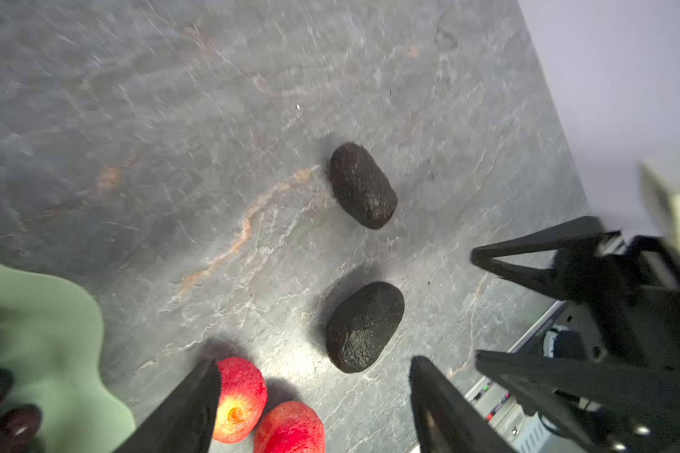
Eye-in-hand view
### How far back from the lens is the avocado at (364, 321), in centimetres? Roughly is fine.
approx. 23 centimetres

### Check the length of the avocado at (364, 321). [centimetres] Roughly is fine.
approx. 9 centimetres

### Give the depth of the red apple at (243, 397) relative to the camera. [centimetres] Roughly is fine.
approx. 19 centimetres

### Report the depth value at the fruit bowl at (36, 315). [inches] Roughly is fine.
approx. 6 inches

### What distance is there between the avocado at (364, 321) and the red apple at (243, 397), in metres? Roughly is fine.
approx. 0.11 metres

